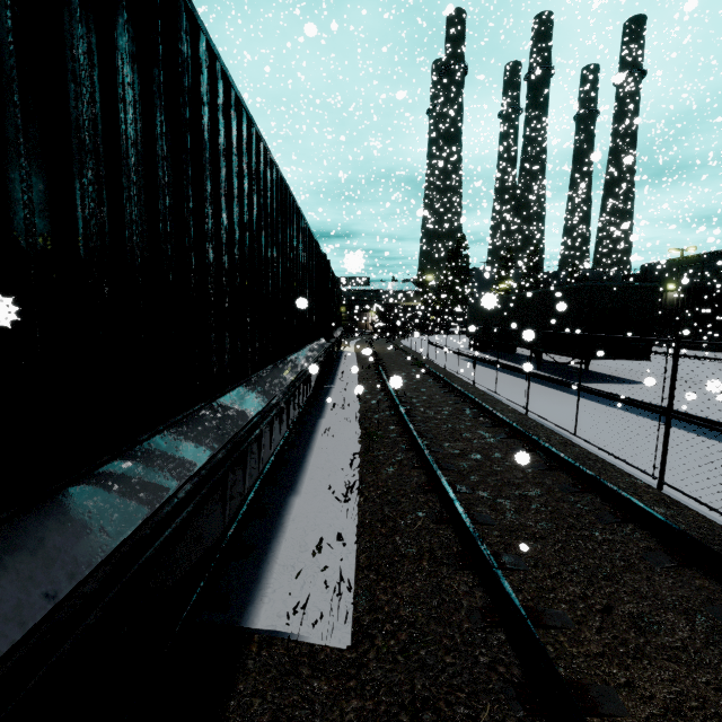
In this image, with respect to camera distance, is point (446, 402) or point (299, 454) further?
point (446, 402)

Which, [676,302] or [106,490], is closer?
[106,490]

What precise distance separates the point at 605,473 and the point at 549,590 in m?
3.28

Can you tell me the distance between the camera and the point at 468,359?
2500cm

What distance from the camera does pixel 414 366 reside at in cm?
1712

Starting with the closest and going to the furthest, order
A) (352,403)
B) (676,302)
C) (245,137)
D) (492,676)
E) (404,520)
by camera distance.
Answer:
(492,676), (245,137), (404,520), (352,403), (676,302)

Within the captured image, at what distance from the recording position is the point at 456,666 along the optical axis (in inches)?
94.0

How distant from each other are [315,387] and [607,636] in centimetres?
680

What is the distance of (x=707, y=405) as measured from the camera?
10070mm

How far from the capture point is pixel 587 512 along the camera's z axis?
170 inches

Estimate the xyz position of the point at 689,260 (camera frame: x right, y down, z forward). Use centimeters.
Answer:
(2805, -861, 3080)

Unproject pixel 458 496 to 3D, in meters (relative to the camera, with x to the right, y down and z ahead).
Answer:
(1.25, 1.75, 4.64)

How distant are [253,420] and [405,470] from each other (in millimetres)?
3189

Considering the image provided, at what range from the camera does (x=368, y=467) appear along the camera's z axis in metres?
5.69

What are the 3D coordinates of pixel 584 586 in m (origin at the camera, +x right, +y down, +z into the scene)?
(1.94, 1.95, 3.13)

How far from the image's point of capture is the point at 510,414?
8.88 metres

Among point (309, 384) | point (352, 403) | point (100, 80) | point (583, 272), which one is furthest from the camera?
point (583, 272)

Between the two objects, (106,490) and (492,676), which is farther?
(492,676)

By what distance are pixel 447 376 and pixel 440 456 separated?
8.86 meters

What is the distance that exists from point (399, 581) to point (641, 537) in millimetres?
2701

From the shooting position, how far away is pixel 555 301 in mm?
15008

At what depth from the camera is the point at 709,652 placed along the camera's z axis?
2518 mm

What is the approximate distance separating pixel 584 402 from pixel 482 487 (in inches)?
376
